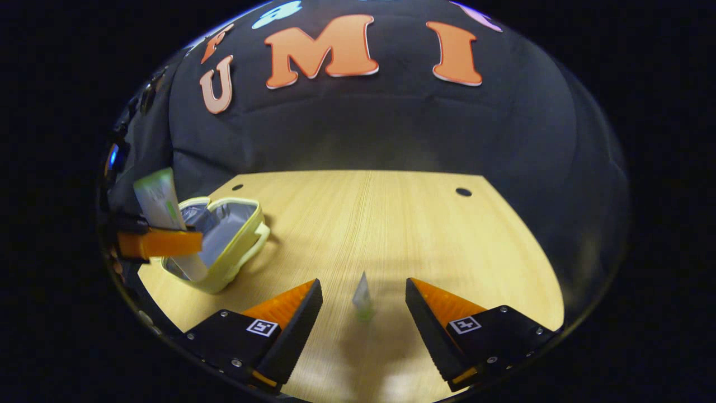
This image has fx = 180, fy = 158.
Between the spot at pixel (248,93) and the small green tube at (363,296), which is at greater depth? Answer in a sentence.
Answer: I'd go with the spot at pixel (248,93).
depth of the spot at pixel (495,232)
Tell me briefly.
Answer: 33.8 cm or so.
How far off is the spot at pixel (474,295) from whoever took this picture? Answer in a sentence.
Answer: It's 22.0 cm away.
